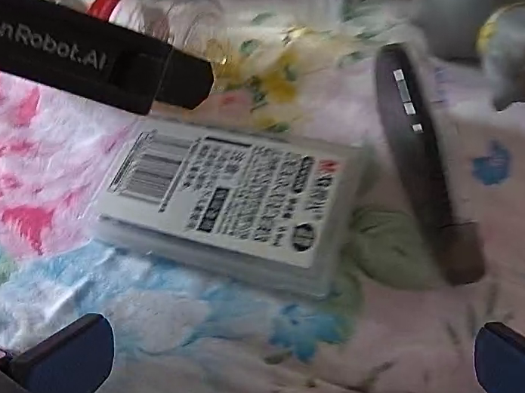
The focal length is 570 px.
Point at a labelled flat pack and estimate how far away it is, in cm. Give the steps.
Pixel: (240, 197)
Endpoints: (110, 173), (348, 226)
Size in pixels = √((348 - 110)² + (226 - 173)²) = 244 px
Physical size ≈ 8.4 cm
Distance = focal length · physical size / size in pixels = 570 · 8.4 / 244 = 19.6 cm
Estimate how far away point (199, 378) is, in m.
0.15
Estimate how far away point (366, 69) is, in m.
0.23
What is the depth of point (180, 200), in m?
0.18
